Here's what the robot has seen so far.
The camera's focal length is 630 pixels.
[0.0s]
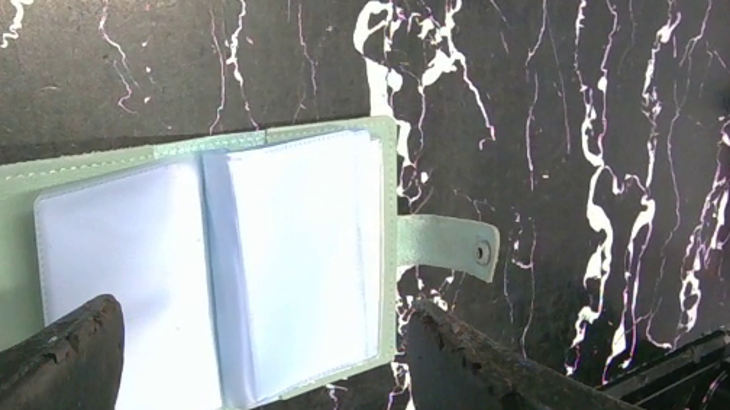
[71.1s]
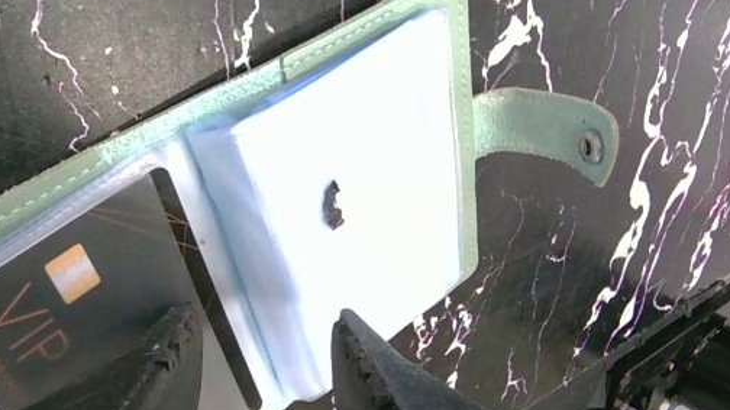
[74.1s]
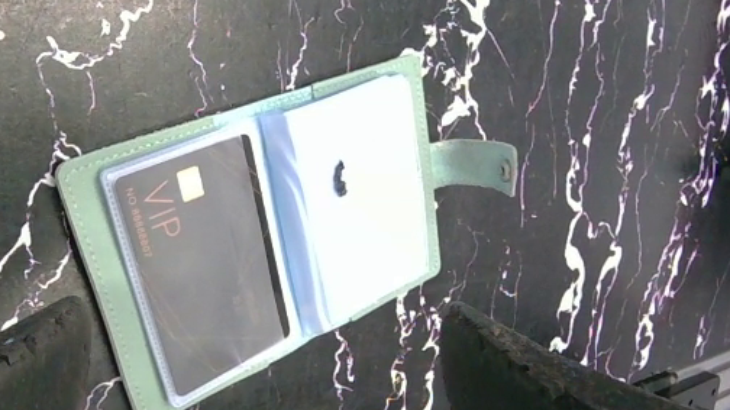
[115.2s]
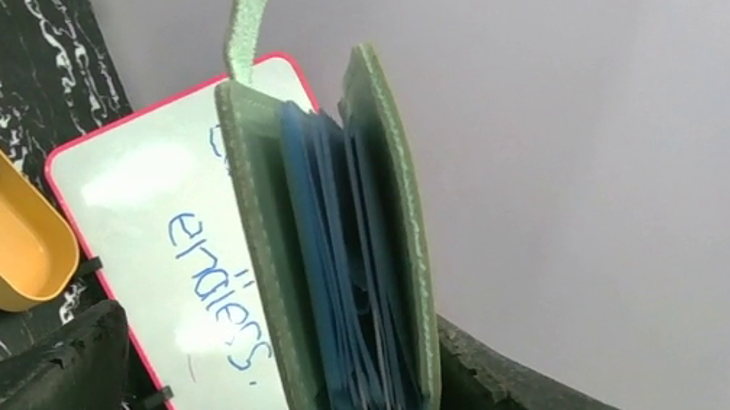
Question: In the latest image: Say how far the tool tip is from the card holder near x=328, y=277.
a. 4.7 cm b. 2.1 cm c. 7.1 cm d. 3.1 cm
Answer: a.

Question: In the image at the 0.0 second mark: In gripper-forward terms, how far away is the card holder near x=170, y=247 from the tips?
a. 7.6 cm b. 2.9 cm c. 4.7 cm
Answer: c.

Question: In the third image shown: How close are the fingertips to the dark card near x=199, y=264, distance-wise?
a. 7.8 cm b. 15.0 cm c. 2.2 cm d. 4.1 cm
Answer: a.

